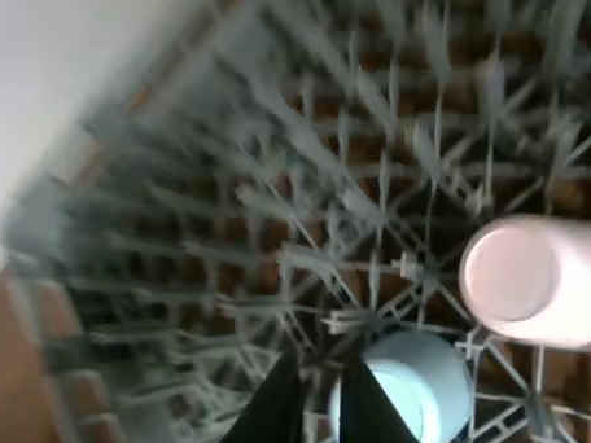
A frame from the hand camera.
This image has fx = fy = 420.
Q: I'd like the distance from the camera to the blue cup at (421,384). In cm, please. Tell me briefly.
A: In camera coordinates, the blue cup at (421,384) has a depth of 20.2 cm.
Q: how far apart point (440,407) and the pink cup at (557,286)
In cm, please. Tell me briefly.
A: Measured point to point, point (440,407) and the pink cup at (557,286) are 8.0 cm apart.
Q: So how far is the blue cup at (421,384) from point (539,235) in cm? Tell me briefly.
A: Between the blue cup at (421,384) and point (539,235), the distance is 9.0 cm.
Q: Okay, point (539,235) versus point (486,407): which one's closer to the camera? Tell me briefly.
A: Weighing point (539,235) against point (486,407) for camera distance, the nearer is point (539,235).
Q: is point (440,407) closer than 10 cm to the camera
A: no
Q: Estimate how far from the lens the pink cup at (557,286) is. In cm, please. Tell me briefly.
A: The z-distance from the camera to the pink cup at (557,286) is 18.0 cm.
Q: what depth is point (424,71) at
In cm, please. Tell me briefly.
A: Relative to the camera, point (424,71) sits at a depth of 31.6 cm.
